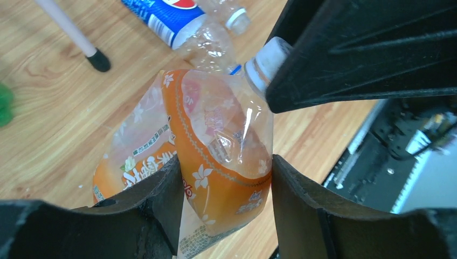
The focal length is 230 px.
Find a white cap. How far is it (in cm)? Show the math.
Position in the image: (262, 67)
Edge pixels: (252, 82), (280, 38)
Size in pixels = sqrt((280 - 252)**2 + (82 - 38)**2) = 52 px
Physical size ~ 2.4 cm
Depth = focal length * physical size / size in pixels = 230 * 2.4 / 52 = 10.6 cm
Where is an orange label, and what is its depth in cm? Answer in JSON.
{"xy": [226, 195], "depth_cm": 11.4}
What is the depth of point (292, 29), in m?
0.118
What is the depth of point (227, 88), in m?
0.125
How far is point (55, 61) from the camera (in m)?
0.273
